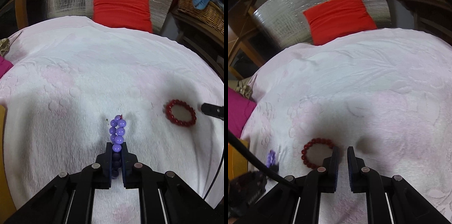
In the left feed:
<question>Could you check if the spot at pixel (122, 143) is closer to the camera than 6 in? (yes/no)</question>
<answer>yes</answer>
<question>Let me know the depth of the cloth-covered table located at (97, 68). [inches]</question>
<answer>7.4</answer>
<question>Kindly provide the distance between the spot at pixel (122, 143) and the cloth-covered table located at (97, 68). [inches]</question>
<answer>5.7</answer>
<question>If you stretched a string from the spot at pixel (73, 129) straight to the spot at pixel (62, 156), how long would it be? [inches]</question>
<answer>1.5</answer>
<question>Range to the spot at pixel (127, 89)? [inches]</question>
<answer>6.7</answer>
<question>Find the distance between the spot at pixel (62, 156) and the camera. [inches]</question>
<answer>4.3</answer>
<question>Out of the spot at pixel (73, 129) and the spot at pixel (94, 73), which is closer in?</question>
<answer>spot at pixel (73, 129)</answer>
